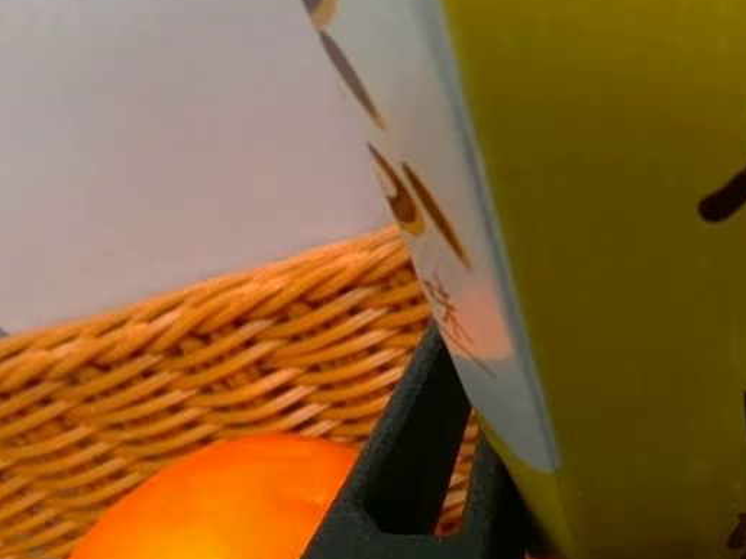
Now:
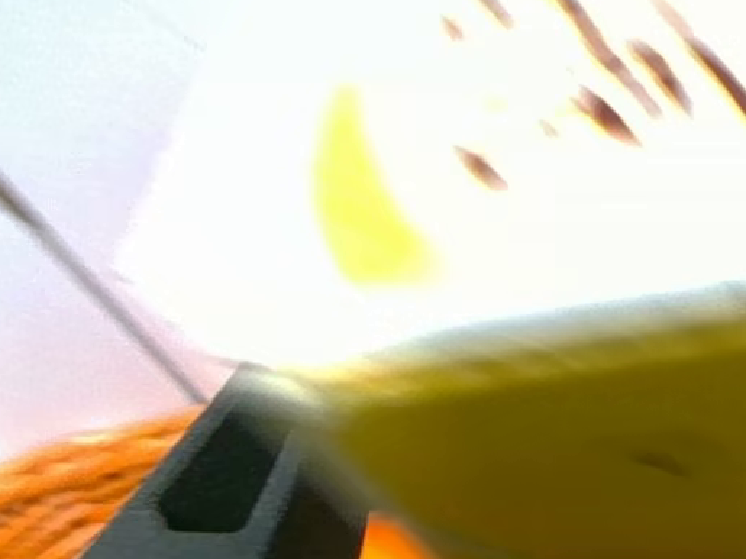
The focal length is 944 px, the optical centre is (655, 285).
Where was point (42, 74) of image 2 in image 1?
out of view
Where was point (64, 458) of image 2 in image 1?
out of view
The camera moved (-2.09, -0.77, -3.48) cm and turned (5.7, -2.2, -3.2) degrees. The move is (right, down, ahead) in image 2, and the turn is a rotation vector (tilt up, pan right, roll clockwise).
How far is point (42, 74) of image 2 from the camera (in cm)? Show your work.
In image 1: out of view, so can't triangulate
Depth by eye ≈ 18.7 cm
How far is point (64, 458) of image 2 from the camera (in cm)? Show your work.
In image 1: out of view, so can't triangulate
Depth by eye ≈ 25.2 cm
